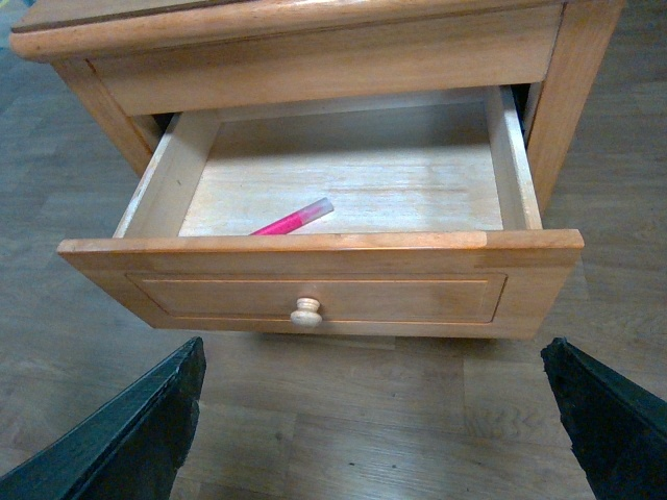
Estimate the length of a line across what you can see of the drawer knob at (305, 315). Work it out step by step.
Physical size ≈ 2.2 cm
Edges: (305, 298), (305, 326)
Size in the image = 326 − 298 = 28 px
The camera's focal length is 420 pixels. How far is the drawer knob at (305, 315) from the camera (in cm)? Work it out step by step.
Depth = focal length × physical size ÷ size in the image = 420 × 2.2 ÷ 28 = 33.0 cm
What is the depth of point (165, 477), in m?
0.080
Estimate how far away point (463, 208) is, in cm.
39.3
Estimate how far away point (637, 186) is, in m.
0.753
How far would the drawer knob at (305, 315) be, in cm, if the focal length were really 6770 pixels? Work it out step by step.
Depth = focal length × physical size ÷ size in the image = 6770 × 2.2 ÷ 28 = 531.9 cm
